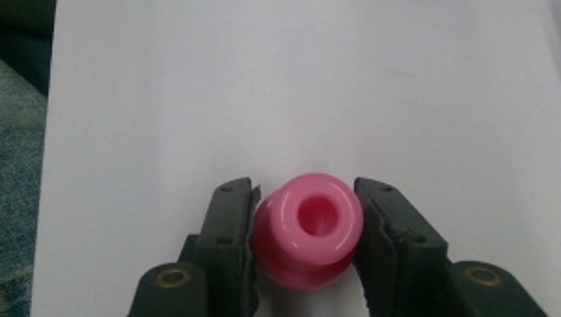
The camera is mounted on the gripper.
What's the range from the camera to point (75, 245), in millimeters? Use a full sentence.
Answer:
The estimated depth of point (75, 245) from the camera is 112 mm.
How much greater is the camera distance to point (267, 64) than to point (431, 247), in millimeters? Use a full sentence.
Answer:
In this image, point (267, 64) is behind point (431, 247) by roughly 63 mm.
I'm wondering how far point (123, 211) is from point (187, 6). (in millimeters) Use a full sentence.
Answer:
The Euclidean distance from point (187, 6) to point (123, 211) measures 72 mm.
